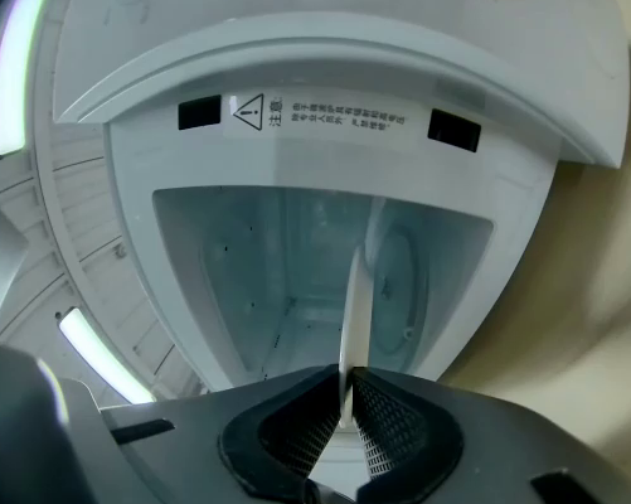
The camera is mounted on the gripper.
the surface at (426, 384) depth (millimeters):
66
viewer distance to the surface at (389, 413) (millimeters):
60
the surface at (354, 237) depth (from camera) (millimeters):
347
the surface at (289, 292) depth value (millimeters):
393
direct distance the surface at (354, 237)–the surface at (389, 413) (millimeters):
305
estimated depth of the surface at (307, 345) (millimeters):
322
